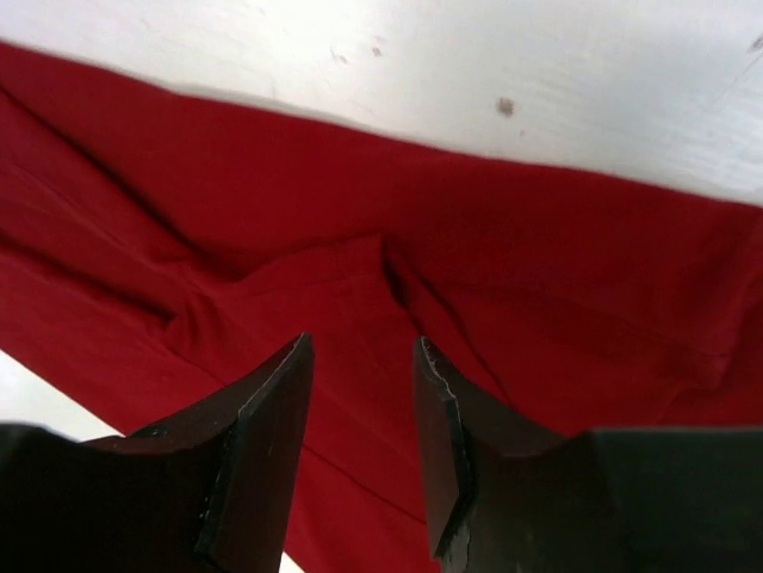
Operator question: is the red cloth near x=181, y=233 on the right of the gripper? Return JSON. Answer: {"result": false}
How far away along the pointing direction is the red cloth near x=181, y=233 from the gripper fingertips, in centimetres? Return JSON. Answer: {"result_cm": 9.2}
